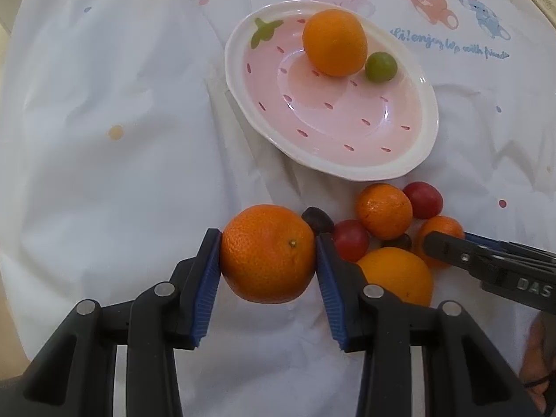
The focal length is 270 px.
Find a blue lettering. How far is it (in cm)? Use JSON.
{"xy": [449, 45], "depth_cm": 27.4}
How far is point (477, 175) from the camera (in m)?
0.218
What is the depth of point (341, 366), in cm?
14.6
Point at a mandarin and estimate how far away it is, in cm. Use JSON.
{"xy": [267, 254], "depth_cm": 10.1}
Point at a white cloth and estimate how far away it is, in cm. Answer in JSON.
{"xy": [112, 175], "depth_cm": 16.1}
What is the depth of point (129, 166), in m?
0.164
